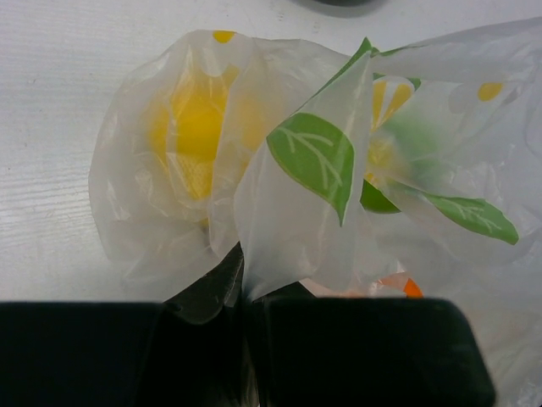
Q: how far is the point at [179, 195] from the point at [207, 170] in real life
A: 1.0 inches
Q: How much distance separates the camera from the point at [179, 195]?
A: 8.5 inches
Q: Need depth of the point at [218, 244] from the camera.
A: 8.5 inches
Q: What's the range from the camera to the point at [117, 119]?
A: 8.8 inches
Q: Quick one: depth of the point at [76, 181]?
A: 8.4 inches
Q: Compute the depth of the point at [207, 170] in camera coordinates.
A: 8.5 inches
